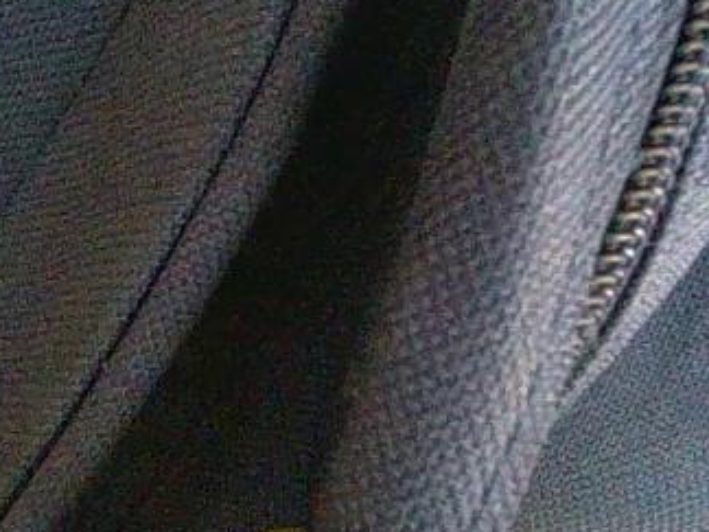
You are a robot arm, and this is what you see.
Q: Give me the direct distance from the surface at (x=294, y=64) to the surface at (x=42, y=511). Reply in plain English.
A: About 1.9 in apart.
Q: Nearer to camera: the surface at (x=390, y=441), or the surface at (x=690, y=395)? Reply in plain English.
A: The surface at (x=390, y=441) is closest.
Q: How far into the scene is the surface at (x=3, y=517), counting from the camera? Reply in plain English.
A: Its depth is about 3.3 in.
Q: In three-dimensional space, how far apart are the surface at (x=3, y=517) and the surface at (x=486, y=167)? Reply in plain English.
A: It comes to 2.3 in.
